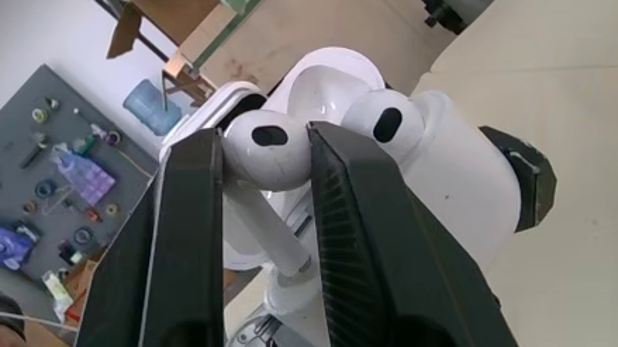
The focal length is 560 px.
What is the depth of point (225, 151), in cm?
10.3
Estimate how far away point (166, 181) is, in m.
0.076
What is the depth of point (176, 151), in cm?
8.5
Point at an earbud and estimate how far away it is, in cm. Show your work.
Location: (386, 115)
Edges: (357, 100), (419, 141)
Size in the image = sqrt((419 - 357)^2 + (141 - 100)^2) = 74 px
Actual size: about 1.6 cm
Distance = focal length * actual size / size in the image = 560 * 1.6 / 74 = 12.1 cm
